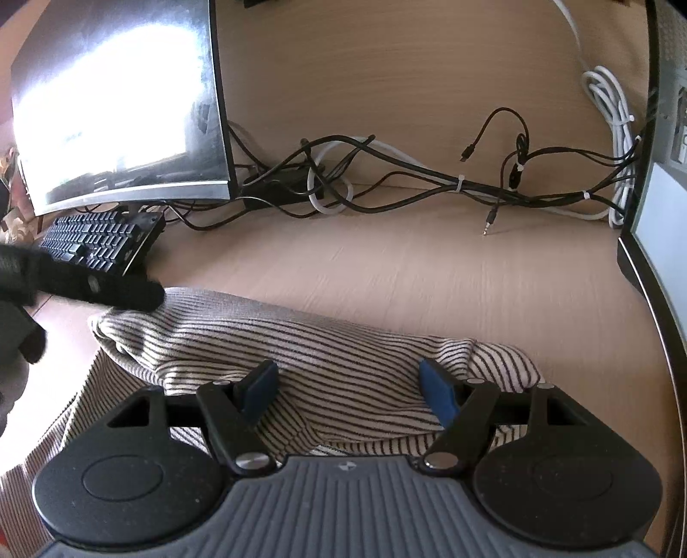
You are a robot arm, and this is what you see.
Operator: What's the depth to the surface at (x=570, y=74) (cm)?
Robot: About 22.1 cm.
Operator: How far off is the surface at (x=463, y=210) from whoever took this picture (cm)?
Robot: About 34.7 cm.
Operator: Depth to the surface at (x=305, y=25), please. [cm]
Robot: Somewhere near 29.3 cm.
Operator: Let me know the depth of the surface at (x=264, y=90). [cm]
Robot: Somewhere near 36.8 cm.
